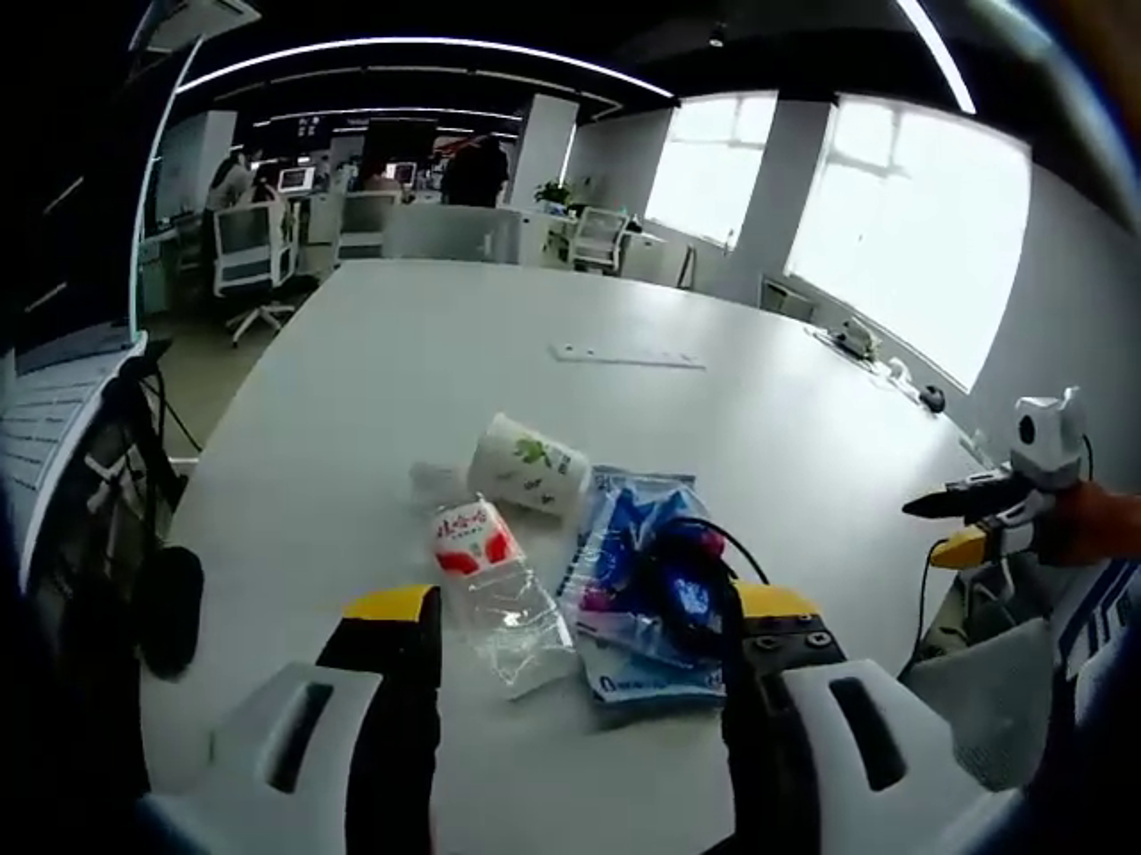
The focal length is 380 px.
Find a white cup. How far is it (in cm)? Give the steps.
Location: (521, 467)
Edge pixels: (476, 447), (580, 493)
Span in the image = sqrt((580 - 476)^2 + (493 - 447)^2) = 114 px
Real span ≈ 8.4 cm
Depth = focal length * real span / span in the image = 380 * 8.4 / 114 = 28.0 cm
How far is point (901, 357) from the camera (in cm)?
174.4
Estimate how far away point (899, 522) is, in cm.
39.6
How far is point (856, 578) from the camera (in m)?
0.30
